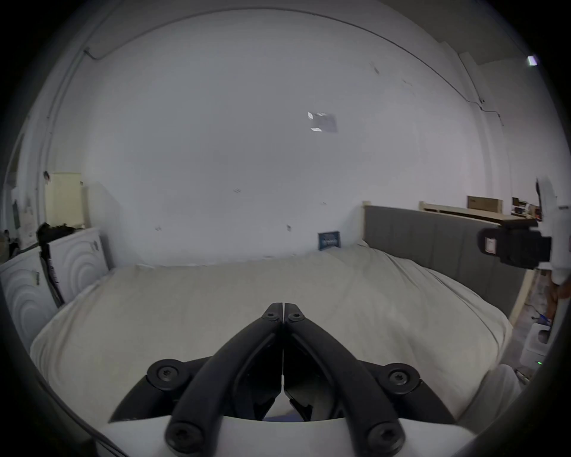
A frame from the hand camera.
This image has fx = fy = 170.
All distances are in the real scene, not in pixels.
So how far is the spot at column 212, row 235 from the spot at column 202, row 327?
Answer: 75.5 cm.
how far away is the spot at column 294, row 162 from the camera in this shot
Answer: 113.9 cm.
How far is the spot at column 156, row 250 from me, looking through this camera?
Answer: 105.2 cm.
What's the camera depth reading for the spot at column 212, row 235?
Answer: 111.8 cm.
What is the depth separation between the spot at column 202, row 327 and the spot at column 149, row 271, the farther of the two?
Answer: 39.9 cm.
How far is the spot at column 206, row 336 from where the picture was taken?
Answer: 41.9 cm.
